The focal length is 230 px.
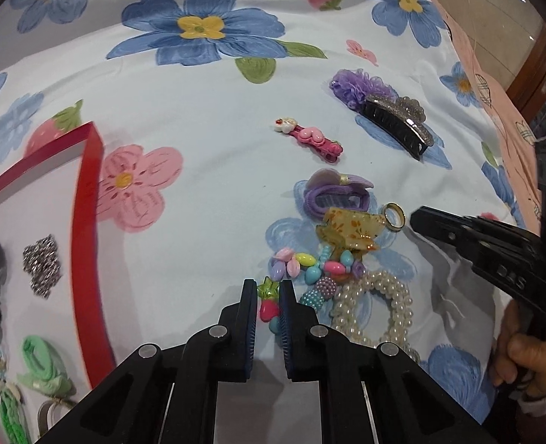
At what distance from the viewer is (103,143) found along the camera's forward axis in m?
0.153

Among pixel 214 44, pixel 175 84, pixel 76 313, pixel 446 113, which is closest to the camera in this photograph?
pixel 76 313

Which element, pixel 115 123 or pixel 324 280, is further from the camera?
pixel 115 123

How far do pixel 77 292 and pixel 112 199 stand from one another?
77 millimetres

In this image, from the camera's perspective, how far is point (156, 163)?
0.151 metres

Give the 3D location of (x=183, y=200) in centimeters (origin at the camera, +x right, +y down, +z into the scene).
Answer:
(-5.8, -1.4, 14.2)

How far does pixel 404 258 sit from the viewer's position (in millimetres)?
154

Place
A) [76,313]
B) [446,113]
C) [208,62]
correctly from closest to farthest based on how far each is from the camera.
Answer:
[76,313]
[208,62]
[446,113]

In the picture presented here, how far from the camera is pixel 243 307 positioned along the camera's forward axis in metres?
0.091

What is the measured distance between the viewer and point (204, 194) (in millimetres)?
147

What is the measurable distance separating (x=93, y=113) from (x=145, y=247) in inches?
6.38

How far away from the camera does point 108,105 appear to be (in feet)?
0.541

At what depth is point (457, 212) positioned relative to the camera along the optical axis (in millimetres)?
195

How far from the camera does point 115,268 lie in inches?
4.49

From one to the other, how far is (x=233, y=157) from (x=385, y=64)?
46.1 cm

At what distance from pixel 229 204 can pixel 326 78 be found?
235mm

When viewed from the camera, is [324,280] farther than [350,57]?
No

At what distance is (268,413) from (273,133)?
7.72 inches

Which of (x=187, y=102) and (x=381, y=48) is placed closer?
(x=187, y=102)

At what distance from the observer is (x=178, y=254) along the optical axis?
0.127 m

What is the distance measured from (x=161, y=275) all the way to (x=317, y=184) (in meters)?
0.111

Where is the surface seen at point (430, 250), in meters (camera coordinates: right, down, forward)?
(0.132, 0.023, 0.161)

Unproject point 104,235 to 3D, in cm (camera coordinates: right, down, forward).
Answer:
(-11.0, 0.8, 12.2)
